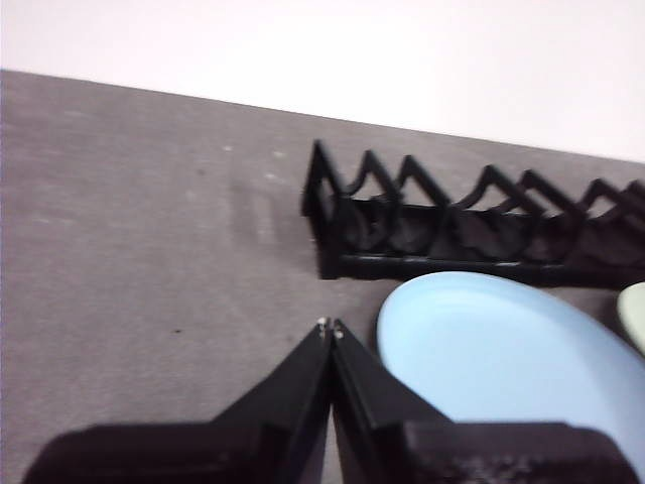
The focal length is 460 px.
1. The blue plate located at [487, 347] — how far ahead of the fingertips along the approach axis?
18.3 centimetres
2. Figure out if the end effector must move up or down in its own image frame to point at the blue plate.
Down
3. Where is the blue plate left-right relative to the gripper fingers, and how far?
11.9 centimetres to the right
